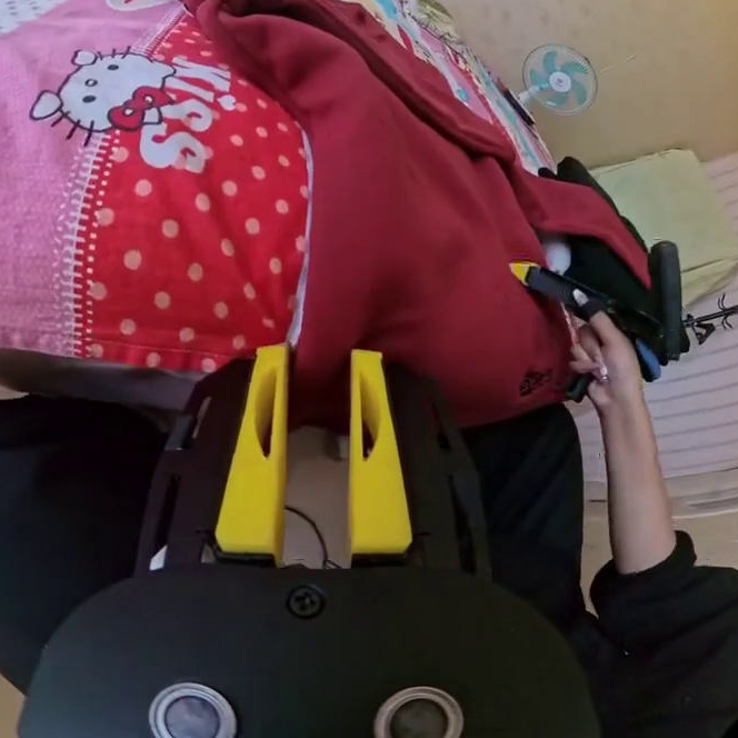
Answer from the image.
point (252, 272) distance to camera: 5.8 in
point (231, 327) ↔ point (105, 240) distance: 3.0 in
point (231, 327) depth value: 5.9 in
